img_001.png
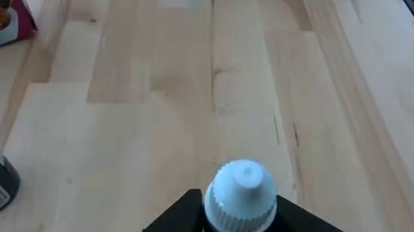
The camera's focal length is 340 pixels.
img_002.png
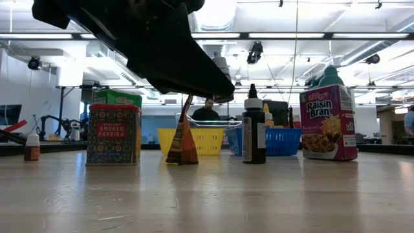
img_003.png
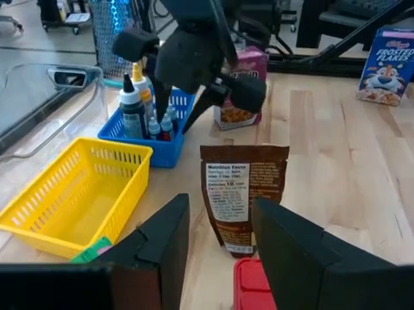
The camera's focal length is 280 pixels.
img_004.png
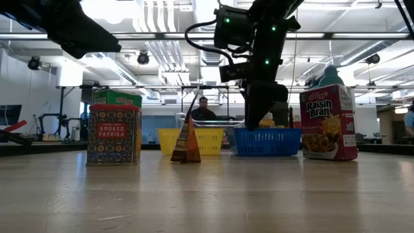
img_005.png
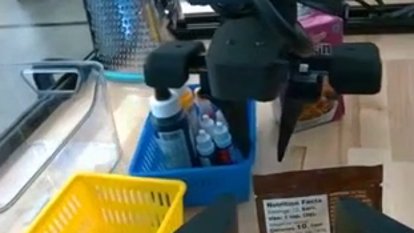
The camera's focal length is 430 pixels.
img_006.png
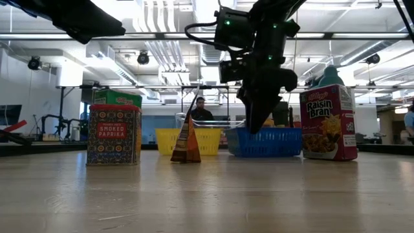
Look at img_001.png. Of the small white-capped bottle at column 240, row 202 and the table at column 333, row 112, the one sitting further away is the table.
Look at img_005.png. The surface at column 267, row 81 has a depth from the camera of 10.8 inches.
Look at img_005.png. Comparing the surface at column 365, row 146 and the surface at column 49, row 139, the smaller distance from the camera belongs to the surface at column 365, row 146.
